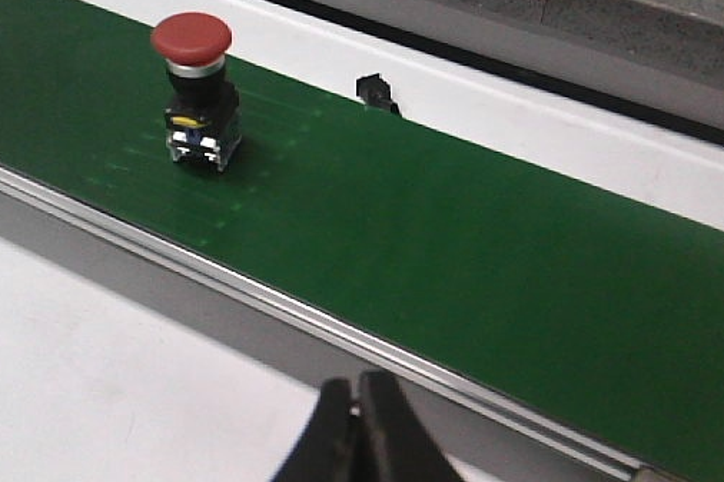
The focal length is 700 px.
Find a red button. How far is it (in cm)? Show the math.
Location: (192, 39)
Opposite edges: (150, 39), (231, 39)
Span in pixels = 231 - 150 = 81 px
Real span ~ 3.5 cm
Distance from the camera = focal length * real span / span in pixels = 700 * 3.5 / 81 = 30.2 cm
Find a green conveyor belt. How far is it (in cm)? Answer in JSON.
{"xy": [650, 329], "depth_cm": 32.3}
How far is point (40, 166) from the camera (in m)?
0.373
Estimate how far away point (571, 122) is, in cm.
53.0
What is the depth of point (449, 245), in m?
0.350
